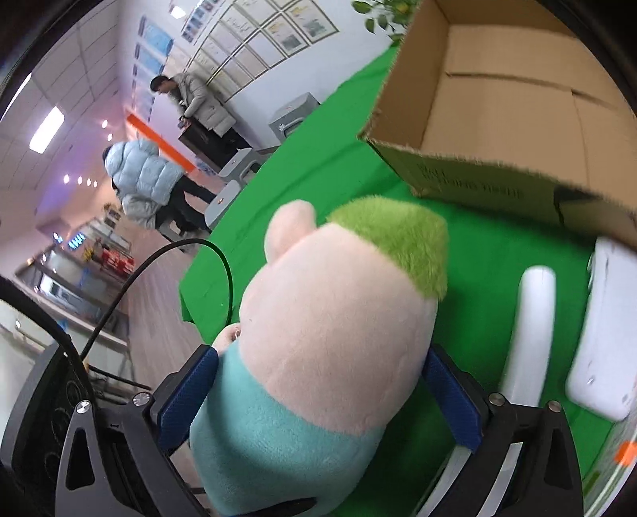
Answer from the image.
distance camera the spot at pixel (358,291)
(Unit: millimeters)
92 mm
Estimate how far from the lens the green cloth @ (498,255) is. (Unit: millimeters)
158 mm
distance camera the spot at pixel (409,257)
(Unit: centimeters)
9.7 cm
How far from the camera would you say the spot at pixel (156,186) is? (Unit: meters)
1.913 m
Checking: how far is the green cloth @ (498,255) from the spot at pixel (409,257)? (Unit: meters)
0.124 m
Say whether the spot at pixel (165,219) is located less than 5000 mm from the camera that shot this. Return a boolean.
True
